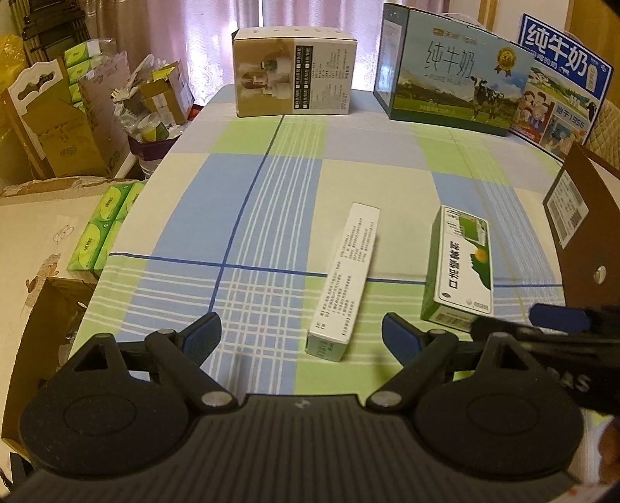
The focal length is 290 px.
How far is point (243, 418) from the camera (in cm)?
5.3
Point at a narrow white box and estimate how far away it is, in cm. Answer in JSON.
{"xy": [334, 317], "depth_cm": 17.8}
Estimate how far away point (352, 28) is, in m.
1.054
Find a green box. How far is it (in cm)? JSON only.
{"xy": [459, 276], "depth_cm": 20.9}
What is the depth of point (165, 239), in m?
0.263
